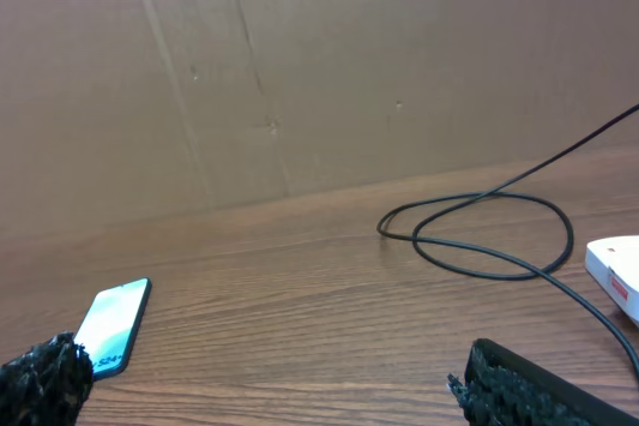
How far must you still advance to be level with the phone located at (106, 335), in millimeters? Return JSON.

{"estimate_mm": 259}

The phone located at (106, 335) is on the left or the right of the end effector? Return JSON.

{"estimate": "left"}

